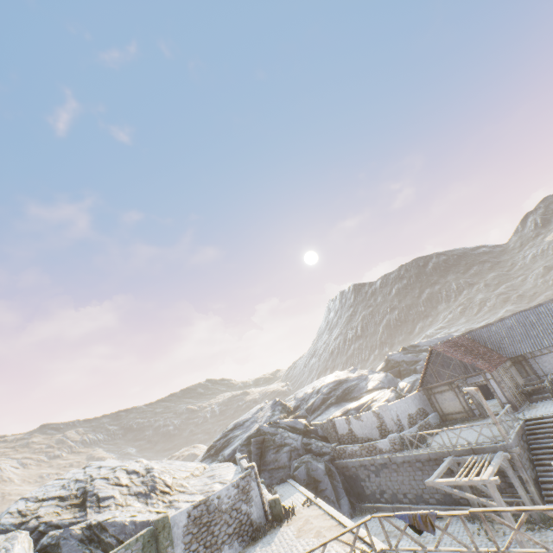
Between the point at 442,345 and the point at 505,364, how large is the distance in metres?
4.70

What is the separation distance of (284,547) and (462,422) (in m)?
16.8

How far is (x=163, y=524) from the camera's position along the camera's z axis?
1269cm

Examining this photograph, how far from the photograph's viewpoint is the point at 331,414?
104 feet

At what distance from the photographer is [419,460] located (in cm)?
1892

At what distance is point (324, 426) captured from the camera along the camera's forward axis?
27.4m

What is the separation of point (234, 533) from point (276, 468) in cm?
1100

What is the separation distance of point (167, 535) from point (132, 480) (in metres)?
10.2

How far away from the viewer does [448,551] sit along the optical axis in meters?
8.86

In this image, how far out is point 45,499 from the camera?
18.0m

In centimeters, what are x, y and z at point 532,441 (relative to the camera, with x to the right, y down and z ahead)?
(1543, 992, 1666)

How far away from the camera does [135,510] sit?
1574 cm

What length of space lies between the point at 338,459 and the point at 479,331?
1803 cm

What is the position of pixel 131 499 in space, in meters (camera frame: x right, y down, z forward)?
(-9.55, 14.74, 18.25)

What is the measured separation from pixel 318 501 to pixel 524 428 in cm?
1349

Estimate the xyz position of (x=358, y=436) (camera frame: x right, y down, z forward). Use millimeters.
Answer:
(7041, 13822, 23844)

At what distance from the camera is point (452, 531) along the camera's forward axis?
15406mm

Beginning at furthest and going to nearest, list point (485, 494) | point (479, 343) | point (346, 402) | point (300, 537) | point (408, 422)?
1. point (346, 402)
2. point (479, 343)
3. point (408, 422)
4. point (485, 494)
5. point (300, 537)

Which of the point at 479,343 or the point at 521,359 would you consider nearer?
the point at 521,359

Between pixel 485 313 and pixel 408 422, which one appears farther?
pixel 485 313

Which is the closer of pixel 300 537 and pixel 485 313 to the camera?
pixel 300 537

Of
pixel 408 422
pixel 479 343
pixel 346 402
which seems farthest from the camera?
pixel 346 402

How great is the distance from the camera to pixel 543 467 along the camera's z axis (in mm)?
15391
